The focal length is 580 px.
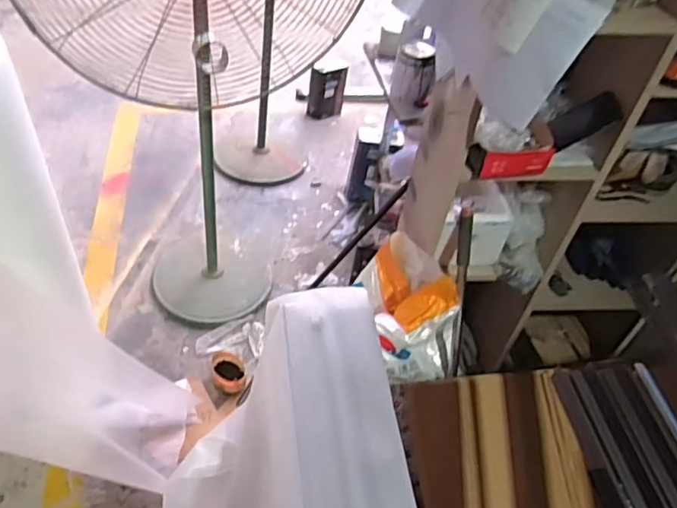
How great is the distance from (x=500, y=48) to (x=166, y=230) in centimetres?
163.0

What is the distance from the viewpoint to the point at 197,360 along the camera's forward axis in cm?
182.8

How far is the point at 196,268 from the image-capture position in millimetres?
2070

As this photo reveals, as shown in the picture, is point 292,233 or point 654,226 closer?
point 654,226

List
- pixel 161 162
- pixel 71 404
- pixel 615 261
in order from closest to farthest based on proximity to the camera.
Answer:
pixel 71 404
pixel 615 261
pixel 161 162

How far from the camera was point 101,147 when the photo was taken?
2.656 m

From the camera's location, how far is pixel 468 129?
3.708ft

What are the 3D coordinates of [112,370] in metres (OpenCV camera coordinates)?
(-0.612, 0.317, 1.515)

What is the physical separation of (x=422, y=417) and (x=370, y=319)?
58.8cm

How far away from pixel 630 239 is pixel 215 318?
4.127 feet

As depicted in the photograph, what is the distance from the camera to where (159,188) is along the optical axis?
8.157 ft

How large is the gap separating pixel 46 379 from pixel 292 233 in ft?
3.788

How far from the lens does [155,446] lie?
5.458ft

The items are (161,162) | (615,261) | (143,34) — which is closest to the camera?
(143,34)

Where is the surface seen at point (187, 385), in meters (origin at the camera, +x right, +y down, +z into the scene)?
(-0.468, 0.406, 1.752)

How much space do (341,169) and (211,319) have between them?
1076 millimetres

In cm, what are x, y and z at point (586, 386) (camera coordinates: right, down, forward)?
(34.1, 18.5, 85.0)

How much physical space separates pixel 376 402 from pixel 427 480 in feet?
2.131

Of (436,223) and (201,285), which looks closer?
(436,223)

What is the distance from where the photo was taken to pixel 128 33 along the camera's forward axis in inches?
49.99

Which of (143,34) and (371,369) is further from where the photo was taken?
(143,34)

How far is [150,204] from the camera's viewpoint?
2396 millimetres

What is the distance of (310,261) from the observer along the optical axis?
87.60 inches
